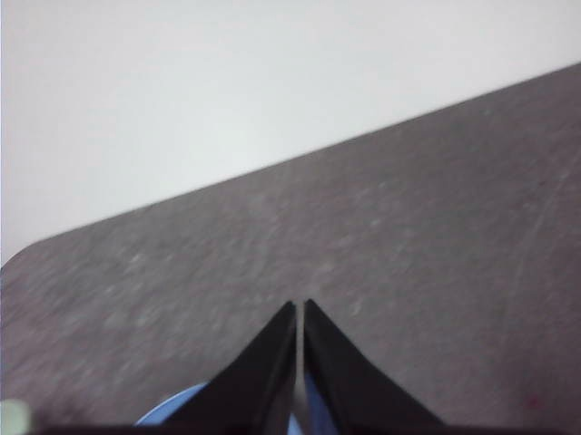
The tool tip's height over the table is 0.210 m.
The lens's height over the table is 0.296 m.
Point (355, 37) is 0.160 m above the table.
